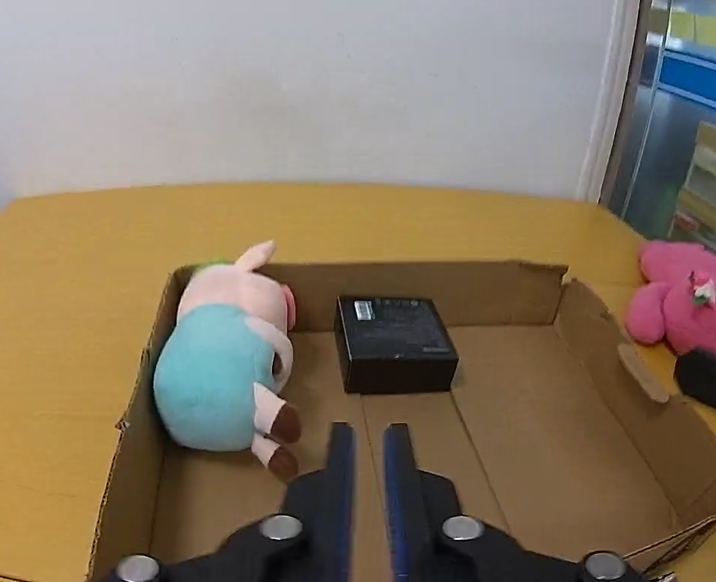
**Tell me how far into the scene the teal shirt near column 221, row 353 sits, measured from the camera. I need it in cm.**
29.8 cm

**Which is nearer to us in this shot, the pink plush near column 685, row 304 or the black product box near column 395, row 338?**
the black product box

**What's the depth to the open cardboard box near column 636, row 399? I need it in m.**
0.385 m

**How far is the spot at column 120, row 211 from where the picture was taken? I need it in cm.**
72.5 cm

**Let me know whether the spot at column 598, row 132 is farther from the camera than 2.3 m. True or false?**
false

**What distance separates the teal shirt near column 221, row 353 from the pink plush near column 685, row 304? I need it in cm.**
55.0 cm

